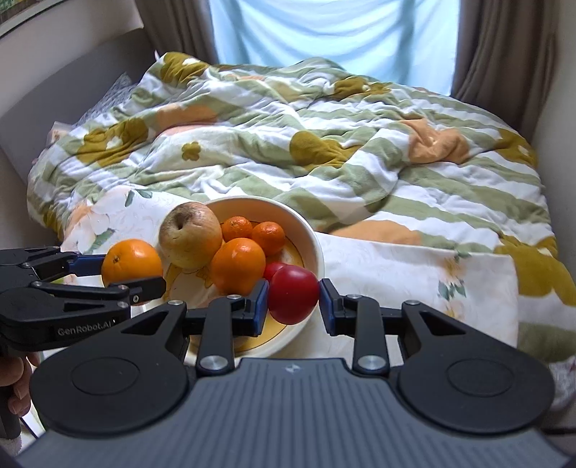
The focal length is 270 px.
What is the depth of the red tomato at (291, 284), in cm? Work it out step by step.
Actual size ≈ 3.1 cm
Endpoints: (289, 264), (297, 323)
Size in the image = √((297 − 289)² + (323 − 264)²) = 60 px
Distance = focal length × actual size ÷ size in the image = 270 × 3.1 ÷ 60 = 13.9 cm
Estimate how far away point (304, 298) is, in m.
0.129
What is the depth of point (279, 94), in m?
0.837
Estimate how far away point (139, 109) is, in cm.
92.7
